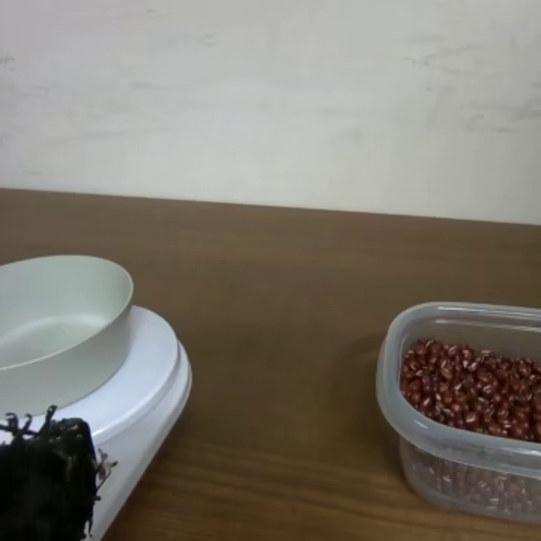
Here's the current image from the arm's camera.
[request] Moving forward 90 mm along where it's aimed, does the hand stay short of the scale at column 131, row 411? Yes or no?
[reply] Yes
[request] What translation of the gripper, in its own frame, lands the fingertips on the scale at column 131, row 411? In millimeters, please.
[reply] Left by 118 mm; down by 118 mm; forward by 147 mm
